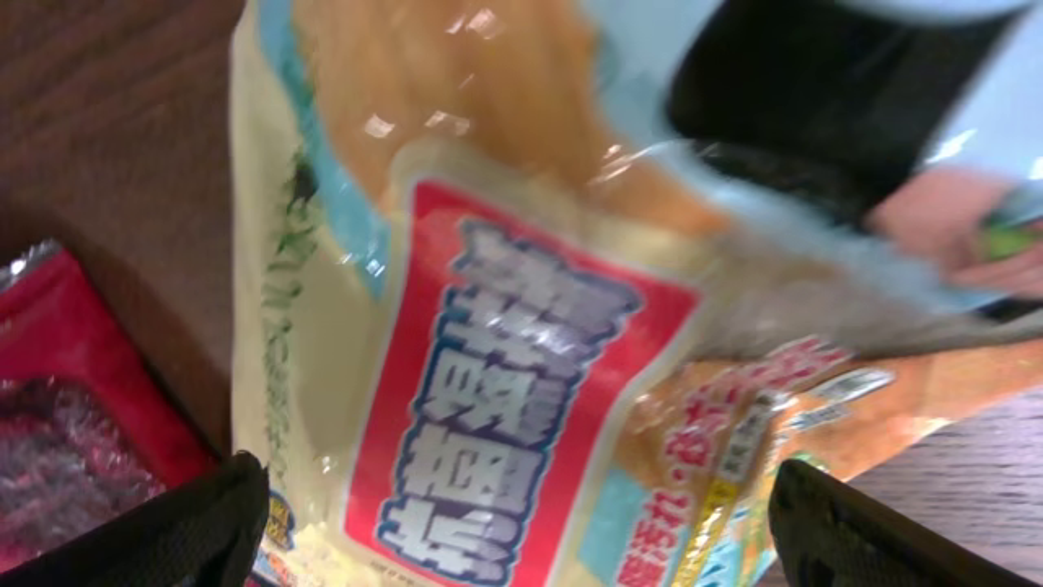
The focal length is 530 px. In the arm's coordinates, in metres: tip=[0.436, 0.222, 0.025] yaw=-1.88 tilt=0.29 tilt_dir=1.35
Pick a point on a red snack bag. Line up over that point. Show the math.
Red snack bag: pixel (100, 445)
Going straight down, the gripper lands at: (519, 478)
Error right in the picture ≈ -0.125 m
Error up in the picture ≈ -0.030 m (measured in the arm's xy plane; from this camera angle, the point appears above the landing spot)
Picture right, in the arm's axes = (cos(yaw), sin(yaw)) = (cos(-1.88), sin(-1.88)) = (-0.304, -0.953)
Picture up, in the arm's axes = (-sin(yaw), cos(yaw)) = (0.953, -0.304)
Move = error right * picture right + error up * picture up = -0.125 * (-0.304, -0.953) + (-0.030) * (0.953, -0.304) = (0.009, 0.128) m
Target = tip + move = (0.436, 0.222) + (0.009, 0.128) = (0.445, 0.350) m
Distance to move = sqrt(0.009^2 + 0.128^2) = 0.128 m
Already lined up (within 0.02 m)? 0.128 >= 0.02, so no
